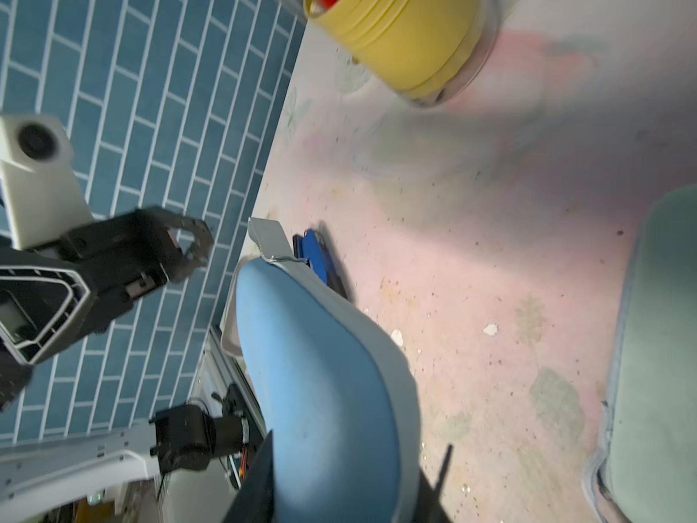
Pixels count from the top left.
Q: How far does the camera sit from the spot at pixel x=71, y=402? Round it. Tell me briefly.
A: Maybe 59 cm.
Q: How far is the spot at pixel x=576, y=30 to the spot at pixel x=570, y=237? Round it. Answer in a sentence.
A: It's about 16 cm.
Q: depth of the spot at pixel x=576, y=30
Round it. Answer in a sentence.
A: It's 26 cm away.
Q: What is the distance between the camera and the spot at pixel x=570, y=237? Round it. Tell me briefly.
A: Roughly 24 cm.
